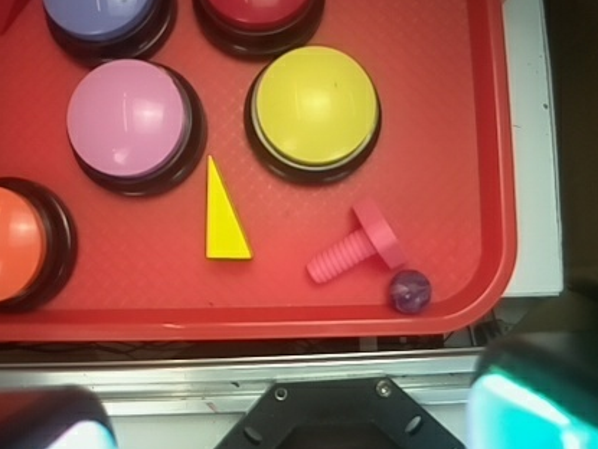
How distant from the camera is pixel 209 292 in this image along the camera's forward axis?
0.977 feet

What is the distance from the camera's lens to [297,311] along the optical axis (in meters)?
0.294

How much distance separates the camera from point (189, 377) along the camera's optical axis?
274 millimetres

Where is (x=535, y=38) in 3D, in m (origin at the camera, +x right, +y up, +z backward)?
(0.167, 0.133, -0.333)

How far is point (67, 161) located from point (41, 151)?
1.9cm

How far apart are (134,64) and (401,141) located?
172mm

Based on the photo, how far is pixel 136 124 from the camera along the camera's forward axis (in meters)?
0.276

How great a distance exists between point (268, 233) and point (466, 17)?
20.0cm

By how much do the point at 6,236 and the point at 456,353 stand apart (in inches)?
10.99

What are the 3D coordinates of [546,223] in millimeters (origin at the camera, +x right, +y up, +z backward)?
(169, 1, -320)

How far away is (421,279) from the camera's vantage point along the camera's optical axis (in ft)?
0.948

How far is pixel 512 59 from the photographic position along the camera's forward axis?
33.0 centimetres

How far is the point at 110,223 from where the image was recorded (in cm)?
30.2

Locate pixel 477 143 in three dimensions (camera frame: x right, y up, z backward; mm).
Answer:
(118, 54, -315)

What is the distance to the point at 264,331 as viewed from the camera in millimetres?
283

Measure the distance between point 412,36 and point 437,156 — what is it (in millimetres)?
83

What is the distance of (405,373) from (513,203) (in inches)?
5.02

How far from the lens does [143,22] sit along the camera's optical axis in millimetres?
290
